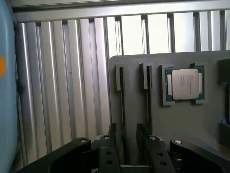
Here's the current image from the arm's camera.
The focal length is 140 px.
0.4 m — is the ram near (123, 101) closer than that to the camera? yes
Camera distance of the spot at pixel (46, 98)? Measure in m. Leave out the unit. 0.222
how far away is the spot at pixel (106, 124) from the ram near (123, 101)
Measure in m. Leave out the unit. 0.046
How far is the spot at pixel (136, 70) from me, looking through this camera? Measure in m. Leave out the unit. 0.210
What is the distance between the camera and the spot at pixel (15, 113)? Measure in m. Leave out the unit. 0.185
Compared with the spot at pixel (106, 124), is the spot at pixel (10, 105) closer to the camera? yes
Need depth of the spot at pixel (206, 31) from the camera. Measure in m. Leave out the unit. 0.217
